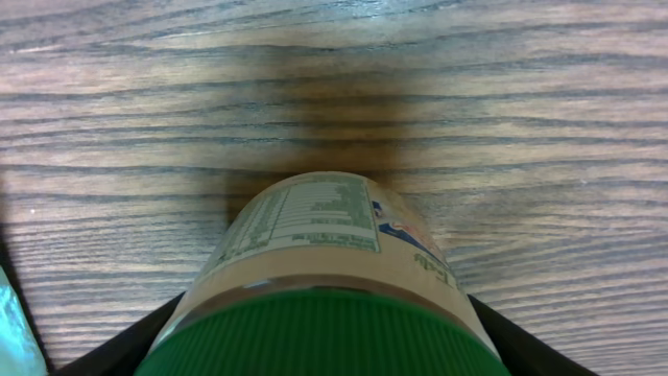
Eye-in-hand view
forward end effector travel left to the teal packet at (22, 359) = 0.011 meters
the green ribbed cap at (328, 332) distance (gripper tips) = 0.045 meters
the teal packet at (22, 359) left/right from fingers = 0.110 meters to the left
